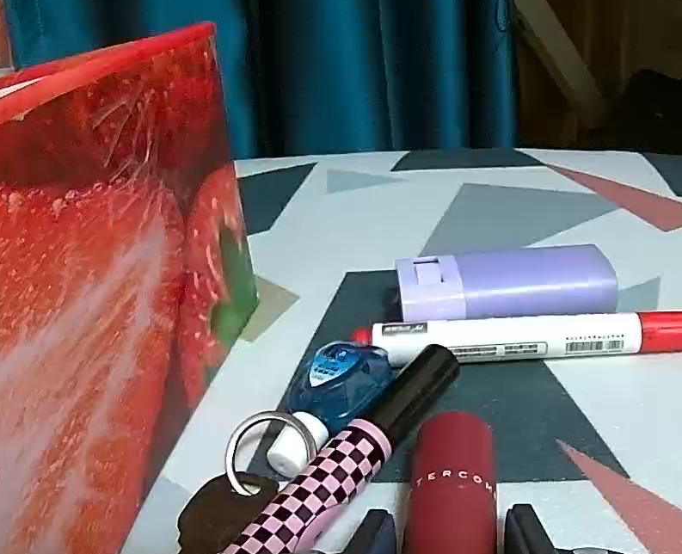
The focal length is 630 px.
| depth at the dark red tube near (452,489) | 0.14 meters |
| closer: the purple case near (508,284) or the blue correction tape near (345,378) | the blue correction tape |
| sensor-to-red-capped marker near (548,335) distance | 0.24 meters |
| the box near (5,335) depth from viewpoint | 0.14 meters |
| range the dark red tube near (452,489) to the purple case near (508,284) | 0.13 meters |
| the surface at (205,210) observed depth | 0.26 meters |
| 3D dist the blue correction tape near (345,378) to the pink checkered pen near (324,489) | 0.05 meters |
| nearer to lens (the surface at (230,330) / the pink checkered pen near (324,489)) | the pink checkered pen near (324,489) |
